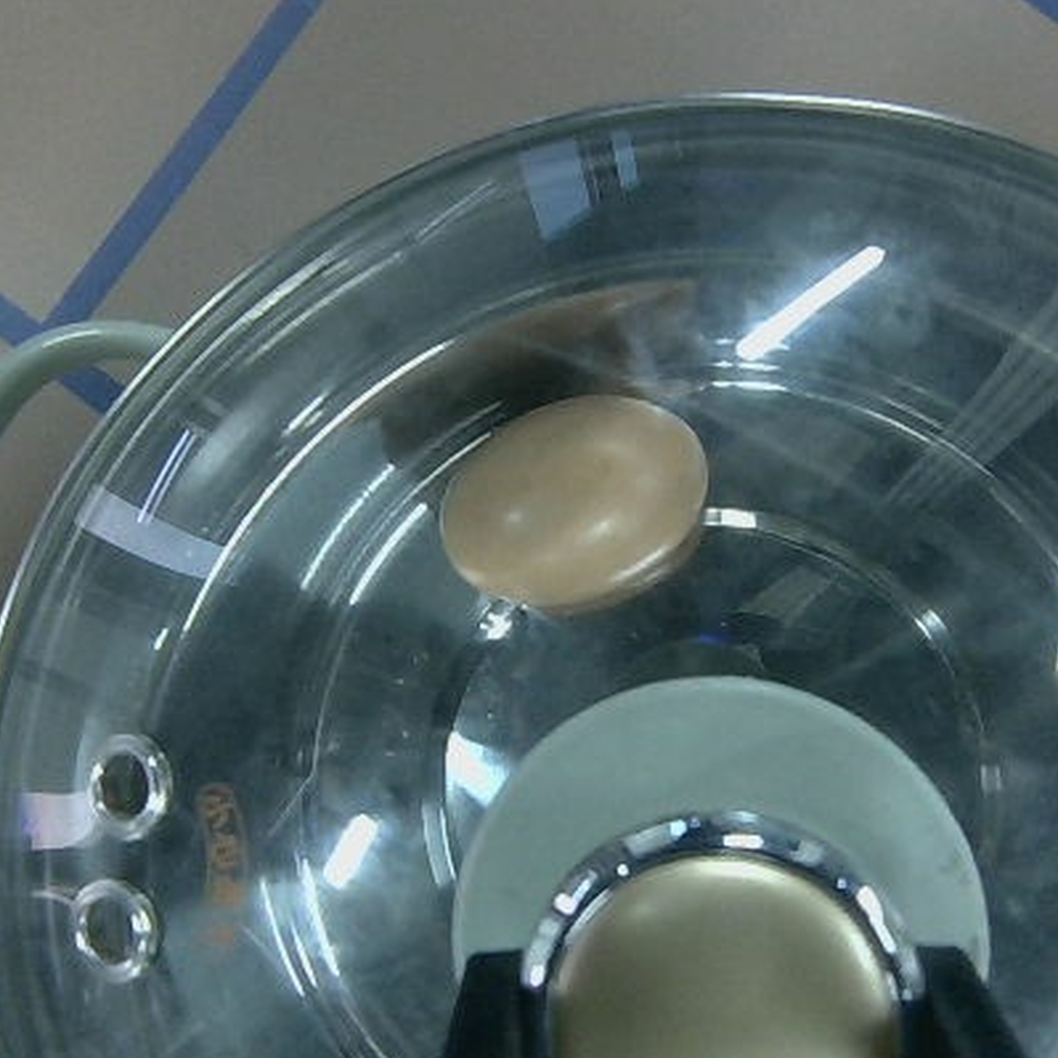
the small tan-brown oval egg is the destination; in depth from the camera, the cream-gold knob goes farther
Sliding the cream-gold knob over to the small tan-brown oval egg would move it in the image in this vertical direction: up.
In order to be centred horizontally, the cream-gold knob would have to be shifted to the left.
